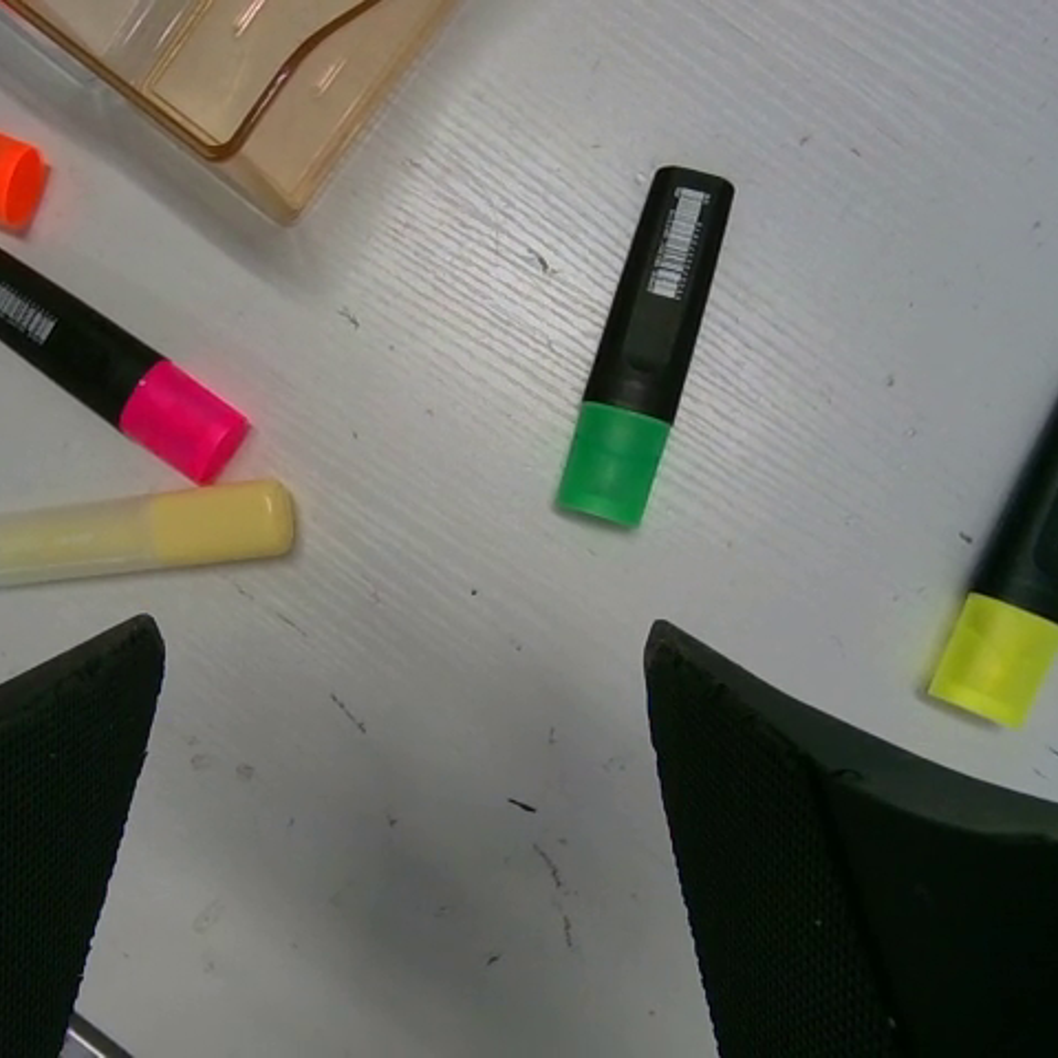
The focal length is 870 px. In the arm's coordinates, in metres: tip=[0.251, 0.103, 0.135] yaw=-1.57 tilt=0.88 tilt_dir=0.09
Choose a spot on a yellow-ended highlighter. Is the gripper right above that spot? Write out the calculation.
Yellow-ended highlighter: at (1039, 541)
Spot straight below the gripper: (460, 589)
Offset right in the image ≈ 0.164 m
Offset up in the image ≈ 0.017 m
Image right, in the arm's axes = (cos(yaw), sin(yaw)) = (cos(-1.57), sin(-1.57)) = (0.001, -1.000)
Image up, in the arm's axes = (-sin(yaw), cos(yaw)) = (1.000, 0.001)
Move = offset right · image right + offset up · image up = 0.164 · (0.001, -1.000) + 0.017 · (1.000, 0.001) = (0.017, -0.164) m
Goal = tip + move = (0.251, 0.103) + (0.017, -0.164) = (0.268, -0.061) m
Distance to move = √(0.017² + (-0.164)²) = 0.165 m
Lined up (within 0.02 m)? 0.165 ≥ 0.02, so no
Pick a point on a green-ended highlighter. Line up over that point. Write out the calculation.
Green-ended highlighter: at (640, 347)
Spot straight below the gripper: (460, 589)
Offset right in the image ≈ 0.053 m
Offset up in the image ≈ 0.072 m
Image right, in the arm's axes = (cos(yaw), sin(yaw)) = (cos(-1.57), sin(-1.57)) = (0.001, -1.000)
Image up, in the arm's axes = (-sin(yaw), cos(yaw)) = (1.000, 0.001)
Move = offset right · image right + offset up · image up = 0.053 · (0.001, -1.000) + 0.072 · (1.000, 0.001) = (0.072, -0.053) m
Goal = tip + move = (0.251, 0.103) + (0.072, -0.053) = (0.323, 0.050) m
Distance to move = √(0.072² + (-0.053)²) = 0.089 m
Lined up before moving (within 0.02 m)? 0.089 ≥ 0.02, so no
